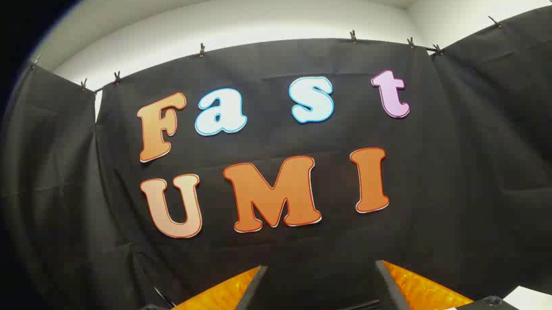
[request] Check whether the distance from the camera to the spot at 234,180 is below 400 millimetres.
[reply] No.
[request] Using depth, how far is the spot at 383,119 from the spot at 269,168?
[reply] Looks like 574 millimetres.
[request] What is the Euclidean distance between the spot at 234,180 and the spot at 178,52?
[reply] They're about 927 millimetres apart.
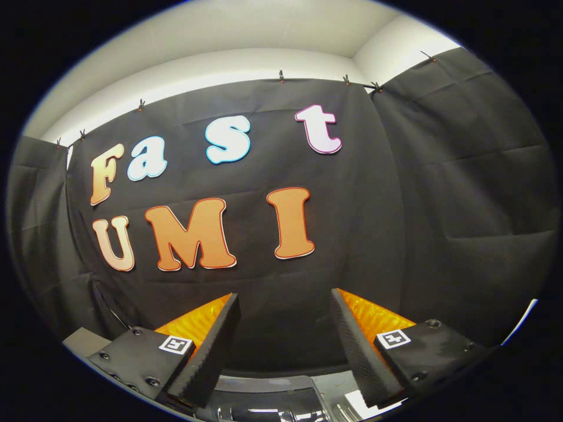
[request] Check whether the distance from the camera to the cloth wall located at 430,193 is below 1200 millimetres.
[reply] Yes.
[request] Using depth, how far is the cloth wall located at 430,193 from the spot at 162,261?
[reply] Looks like 1253 millimetres.
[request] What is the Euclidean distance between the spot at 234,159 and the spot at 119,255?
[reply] They're about 804 millimetres apart.
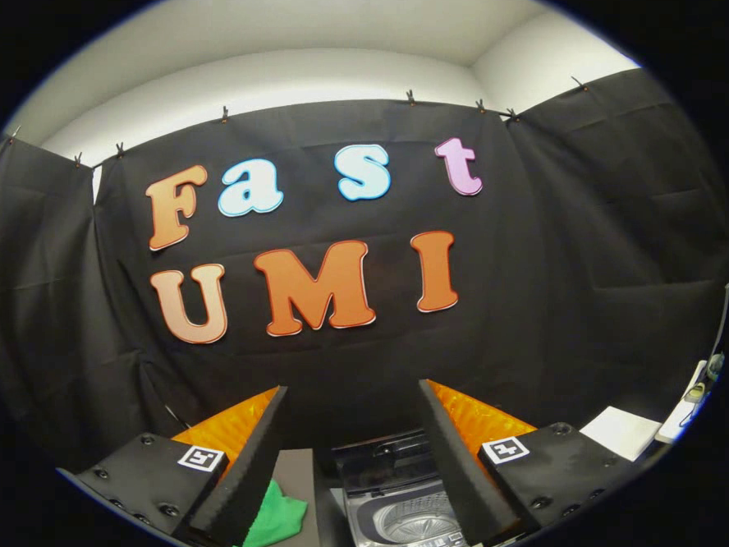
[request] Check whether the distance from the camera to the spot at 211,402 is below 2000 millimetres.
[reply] Yes.
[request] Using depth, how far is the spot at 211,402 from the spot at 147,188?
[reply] Looks like 1065 millimetres.
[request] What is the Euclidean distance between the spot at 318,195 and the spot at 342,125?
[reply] They're about 363 millimetres apart.
